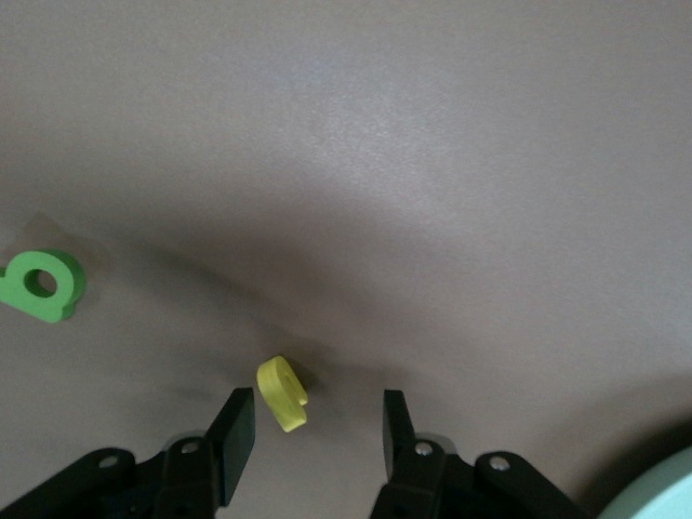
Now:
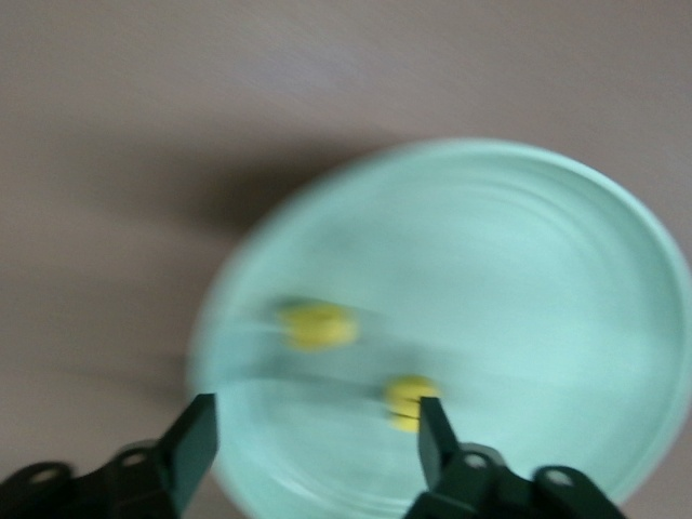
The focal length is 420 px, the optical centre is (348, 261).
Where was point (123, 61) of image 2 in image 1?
[576, 267]
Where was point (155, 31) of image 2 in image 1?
[610, 253]
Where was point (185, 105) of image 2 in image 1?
[606, 312]
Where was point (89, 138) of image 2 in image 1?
[519, 319]
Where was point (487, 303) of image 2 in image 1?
out of view
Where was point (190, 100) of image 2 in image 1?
[613, 309]
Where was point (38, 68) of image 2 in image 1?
[508, 257]
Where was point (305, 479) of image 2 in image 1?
out of view
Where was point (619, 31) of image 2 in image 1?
out of view
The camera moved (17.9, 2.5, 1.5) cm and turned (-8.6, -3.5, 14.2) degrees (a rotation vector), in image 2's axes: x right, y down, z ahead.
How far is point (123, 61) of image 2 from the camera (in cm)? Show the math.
In image 1: (576, 267)
Lens distortion: small
Corrected for the turn = (576, 267) rotated by (8.6, 3.5, -14.2) degrees = (601, 140)
Parallax in x = 601 - 123 = 478 px
Pixels from centre = 601 - 348 = 253 px
Depth = (focal length * move right - pixels from centre * move ahead) / parallax = (420 * 17.9 - 253 * 1.5) / 478 = (7518 - 379.5) / 478 = 7138.5 / 478 = 14.9 cm
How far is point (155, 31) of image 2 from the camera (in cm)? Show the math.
In image 1: (610, 253)
Lens distortion: small
Corrected for the turn = (610, 253) rotated by (8.6, 3.5, -14.2) degrees = (636, 116)
Parallax in x = 636 - 155 = 481 px
Pixels from centre = 636 - 348 = 288 px
Depth = (focal length * move right - pixels from centre * move ahead) / parallax = (420 * 17.9 - 288 * 1.5) / 481 = (7518 - 432) / 481 = 7086 / 481 = 14.7 cm
